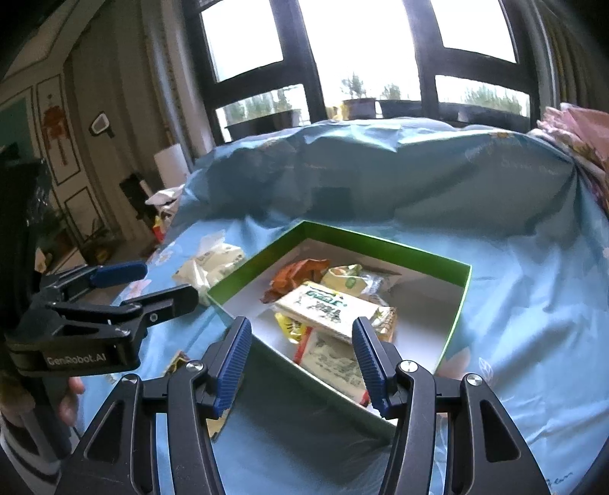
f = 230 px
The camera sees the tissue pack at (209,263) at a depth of 14.9 inches.
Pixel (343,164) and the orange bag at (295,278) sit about 12.6 inches from each other.
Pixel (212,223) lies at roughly 25.0 inches from the camera.
